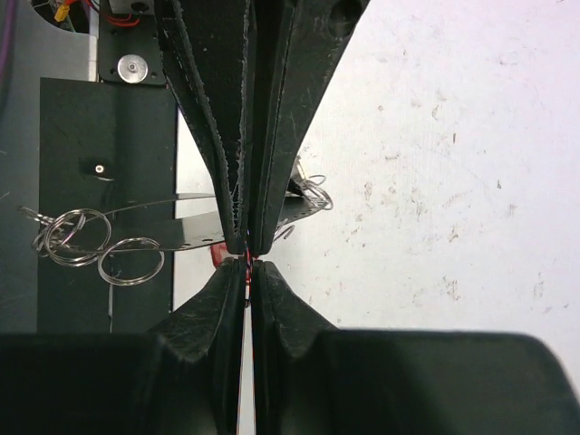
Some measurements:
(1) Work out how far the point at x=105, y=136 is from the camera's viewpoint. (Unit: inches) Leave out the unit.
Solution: 15
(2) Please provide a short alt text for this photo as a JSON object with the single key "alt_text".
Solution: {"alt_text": "Close-up view of dark gripper jaws above a white, marked surface, with looped metal wire and a flat metal strip nearby."}
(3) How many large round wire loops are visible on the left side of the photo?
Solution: There are two large round wire loops on the left side.
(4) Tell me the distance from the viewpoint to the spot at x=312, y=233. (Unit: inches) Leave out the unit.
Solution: 18
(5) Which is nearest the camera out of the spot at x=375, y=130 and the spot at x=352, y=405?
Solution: spot at x=352, y=405
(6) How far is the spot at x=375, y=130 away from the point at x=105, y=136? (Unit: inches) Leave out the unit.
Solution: 12
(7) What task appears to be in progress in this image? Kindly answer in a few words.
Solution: Gripping a thin red wire or cable.
